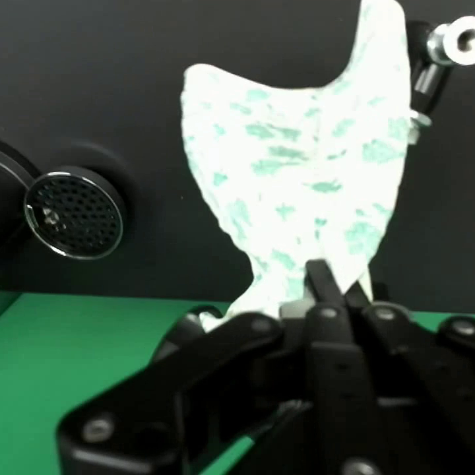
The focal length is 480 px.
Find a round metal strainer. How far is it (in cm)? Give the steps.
Pixel: (74, 208)
Endpoints: (40, 176), (113, 249)
Span in pixels = √((113 − 40)² + (249 − 176)²) = 103 px
True span ≈ 8.9 cm
Distance = focal length × true span / span in pixels = 480 × 8.9 / 103 = 41.5 cm
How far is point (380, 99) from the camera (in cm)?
17.4
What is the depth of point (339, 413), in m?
0.083
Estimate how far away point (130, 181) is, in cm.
44.6
